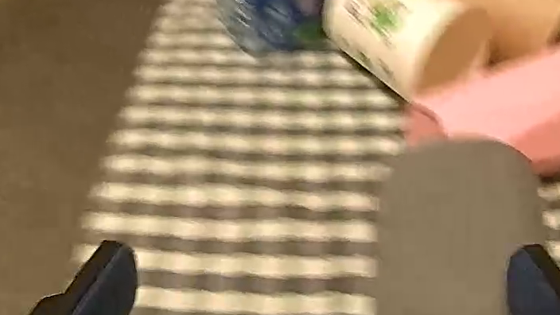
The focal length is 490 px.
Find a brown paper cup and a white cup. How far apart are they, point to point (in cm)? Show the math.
Brown paper cup: at (530, 0), depth ~ 26.9 cm
White cup: at (416, 40), depth ~ 24.5 cm
Difference in the image plane ~ 8.3 cm
Depth difference = 26.9 - 24.5 = 2.4 cm
Total distance = sqrt(difference in the image plane**2 + depth difference**2) = sqrt(8.3**2 + 2.4**2) = 8.6 cm
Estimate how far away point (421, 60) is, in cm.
24.3
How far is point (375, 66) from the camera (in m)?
0.276
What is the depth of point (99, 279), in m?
0.091
